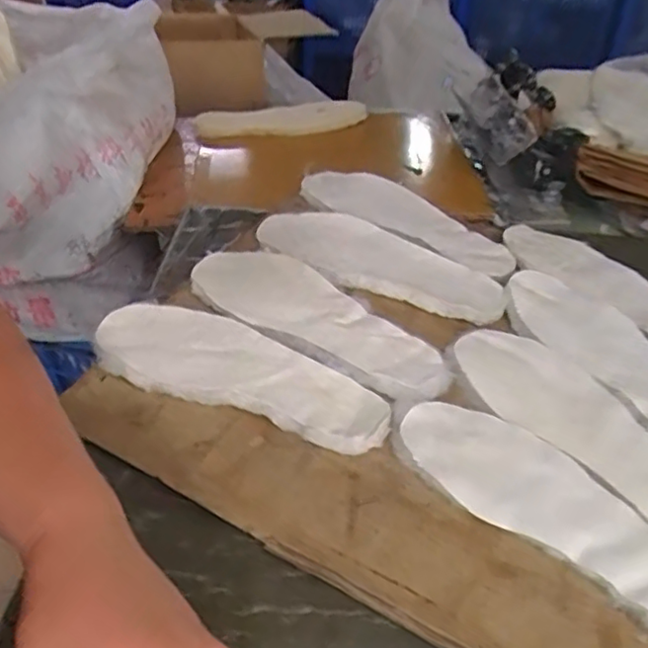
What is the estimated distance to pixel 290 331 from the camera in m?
0.60

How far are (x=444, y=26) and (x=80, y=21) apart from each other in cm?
89.9

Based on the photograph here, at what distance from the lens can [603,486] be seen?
48.8cm

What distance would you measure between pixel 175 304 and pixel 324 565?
11.88 inches

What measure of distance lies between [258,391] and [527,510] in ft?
0.76

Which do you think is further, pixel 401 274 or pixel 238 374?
pixel 401 274

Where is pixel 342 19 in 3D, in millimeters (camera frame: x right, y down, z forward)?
(62, -1026, 2117)

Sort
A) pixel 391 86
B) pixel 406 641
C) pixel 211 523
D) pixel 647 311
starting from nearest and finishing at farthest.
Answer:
pixel 406 641 < pixel 211 523 < pixel 647 311 < pixel 391 86

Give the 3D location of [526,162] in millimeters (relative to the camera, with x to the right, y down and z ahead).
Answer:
(270, -215, 836)

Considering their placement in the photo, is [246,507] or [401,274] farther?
[401,274]

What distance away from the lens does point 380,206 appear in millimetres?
742

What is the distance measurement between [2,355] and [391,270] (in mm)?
400

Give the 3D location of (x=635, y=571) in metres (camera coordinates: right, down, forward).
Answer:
(0.215, 0.171, 0.434)

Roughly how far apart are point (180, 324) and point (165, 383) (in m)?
0.07

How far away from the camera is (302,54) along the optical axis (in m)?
2.19

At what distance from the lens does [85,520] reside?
32.6cm

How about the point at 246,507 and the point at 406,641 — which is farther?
the point at 246,507

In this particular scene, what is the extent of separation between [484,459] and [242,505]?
19.2 centimetres

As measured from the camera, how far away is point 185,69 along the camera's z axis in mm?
1363

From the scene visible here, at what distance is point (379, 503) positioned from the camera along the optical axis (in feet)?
1.59

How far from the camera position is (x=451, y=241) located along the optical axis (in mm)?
702

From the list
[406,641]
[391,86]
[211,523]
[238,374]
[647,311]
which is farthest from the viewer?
[391,86]

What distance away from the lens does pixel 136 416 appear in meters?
0.54
